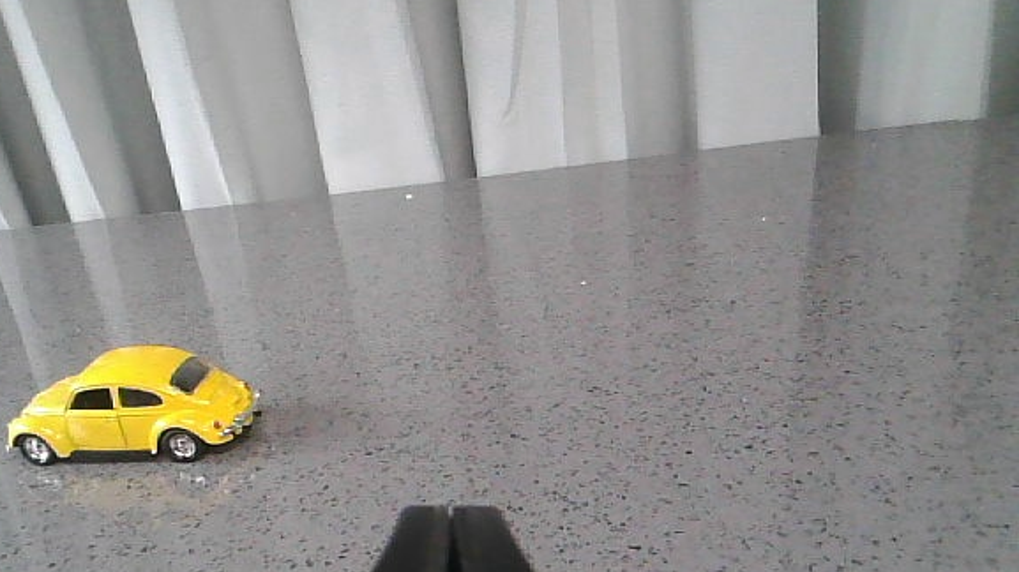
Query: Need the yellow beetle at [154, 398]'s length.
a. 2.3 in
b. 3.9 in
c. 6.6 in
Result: b
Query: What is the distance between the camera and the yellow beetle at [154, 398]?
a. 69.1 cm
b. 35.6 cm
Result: b
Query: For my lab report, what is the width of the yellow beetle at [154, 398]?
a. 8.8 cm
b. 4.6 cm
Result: b
